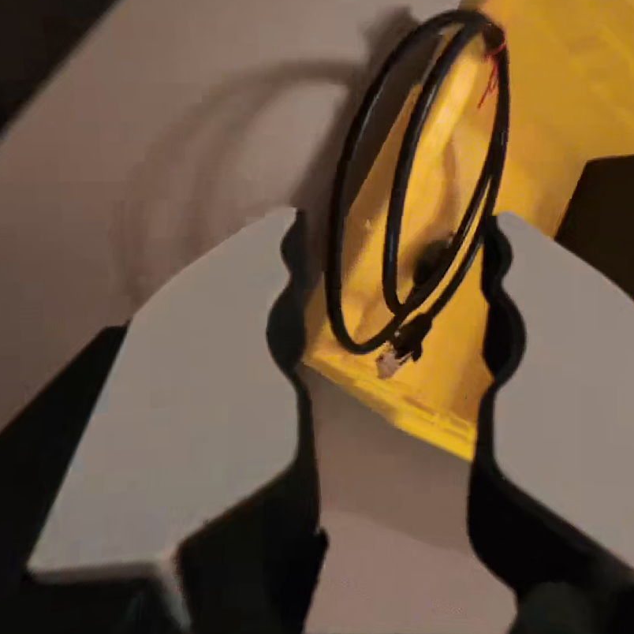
depth to the point at (582, 56):
29.7 cm.
the point at (456, 154) depth:
34.0 cm.
depth at the point at (280, 343):
9.9 cm.
farther item, the point at (1, 371) vs the point at (434, 300):
The point at (434, 300).
d(the point at (582, 56), the point at (602, 444)):
28.7 cm.
